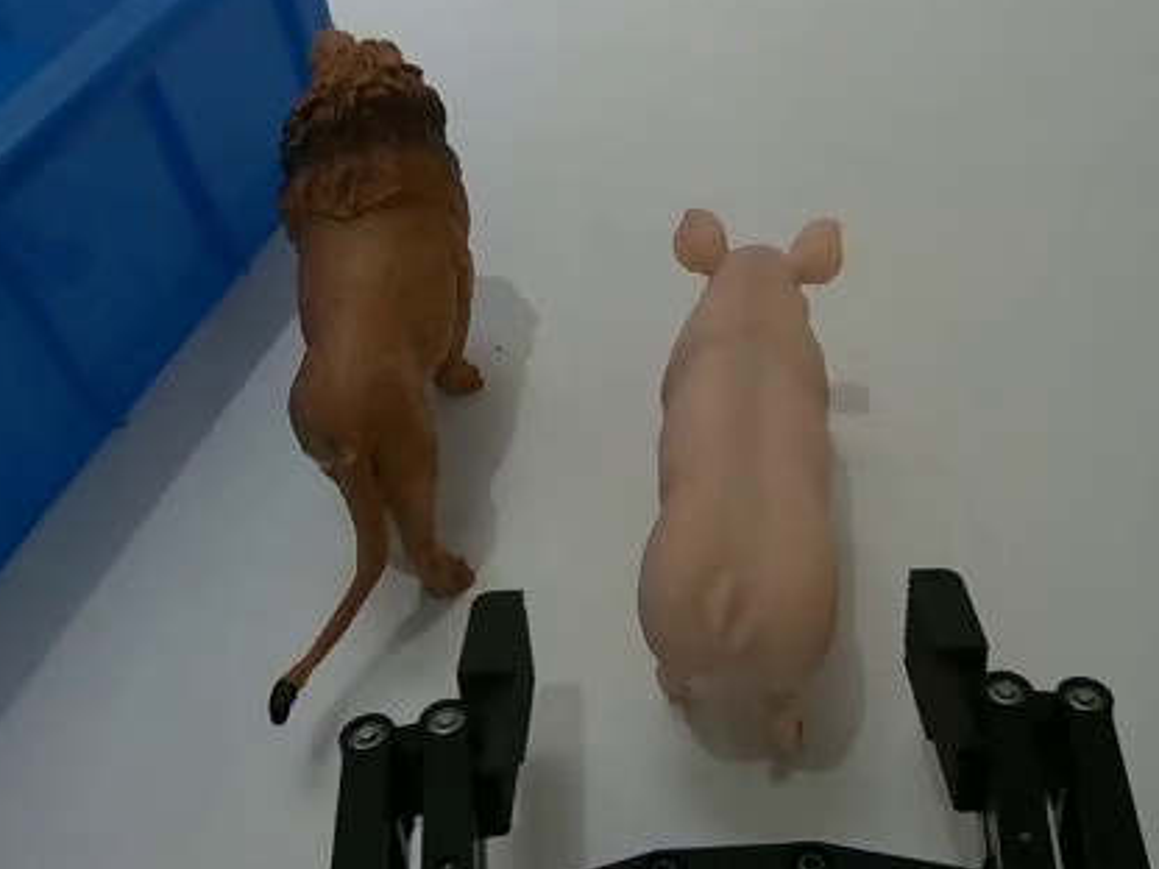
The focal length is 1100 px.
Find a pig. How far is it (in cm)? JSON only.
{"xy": [742, 455], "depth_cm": 17.1}
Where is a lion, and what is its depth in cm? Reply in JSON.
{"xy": [374, 299], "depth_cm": 18.9}
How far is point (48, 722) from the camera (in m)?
0.19
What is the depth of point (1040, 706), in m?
0.15
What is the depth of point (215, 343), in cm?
24.8
